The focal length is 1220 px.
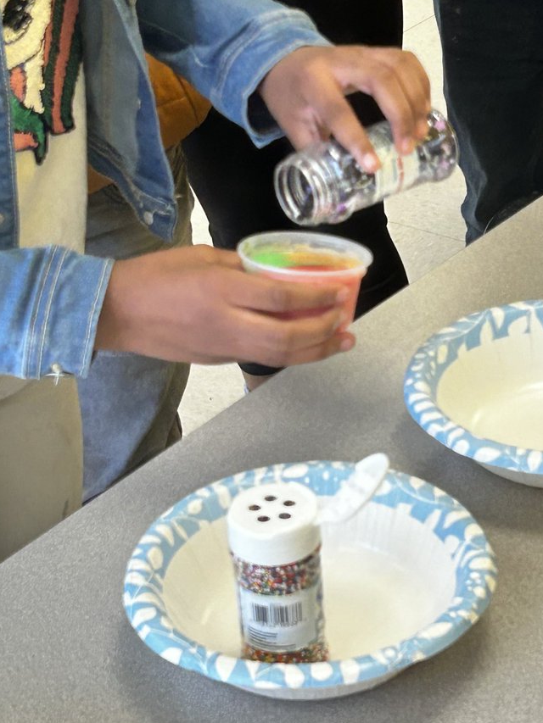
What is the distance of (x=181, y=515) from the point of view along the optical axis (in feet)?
2.51

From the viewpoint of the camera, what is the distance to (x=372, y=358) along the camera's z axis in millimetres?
957

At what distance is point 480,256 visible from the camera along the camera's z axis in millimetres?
1060

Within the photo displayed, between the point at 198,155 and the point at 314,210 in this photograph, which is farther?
the point at 198,155

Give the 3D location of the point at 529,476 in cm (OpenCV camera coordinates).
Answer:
(17, 7, 79)

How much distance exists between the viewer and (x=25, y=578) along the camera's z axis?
2.55 ft

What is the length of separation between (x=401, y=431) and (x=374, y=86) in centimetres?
25

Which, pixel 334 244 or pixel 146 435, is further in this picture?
pixel 146 435

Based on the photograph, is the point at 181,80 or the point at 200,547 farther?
the point at 181,80

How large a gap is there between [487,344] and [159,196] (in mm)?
313

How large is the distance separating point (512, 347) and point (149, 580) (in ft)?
1.14

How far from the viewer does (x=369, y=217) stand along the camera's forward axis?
1591 mm

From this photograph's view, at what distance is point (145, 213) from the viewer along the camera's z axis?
1040 mm

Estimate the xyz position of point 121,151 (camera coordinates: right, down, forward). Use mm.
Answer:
(-124, -175, 1008)

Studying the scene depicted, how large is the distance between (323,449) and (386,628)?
6.9 inches

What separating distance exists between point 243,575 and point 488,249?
531 millimetres

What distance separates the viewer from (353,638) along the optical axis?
72 cm

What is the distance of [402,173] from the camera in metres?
0.84

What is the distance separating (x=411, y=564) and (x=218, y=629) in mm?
126

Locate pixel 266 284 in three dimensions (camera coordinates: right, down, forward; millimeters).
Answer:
(-3, -46, 731)

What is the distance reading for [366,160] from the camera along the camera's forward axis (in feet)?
2.67

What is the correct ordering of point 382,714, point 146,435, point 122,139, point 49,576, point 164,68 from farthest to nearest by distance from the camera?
point 146,435
point 164,68
point 122,139
point 49,576
point 382,714

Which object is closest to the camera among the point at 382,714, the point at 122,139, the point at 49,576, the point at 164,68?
the point at 382,714
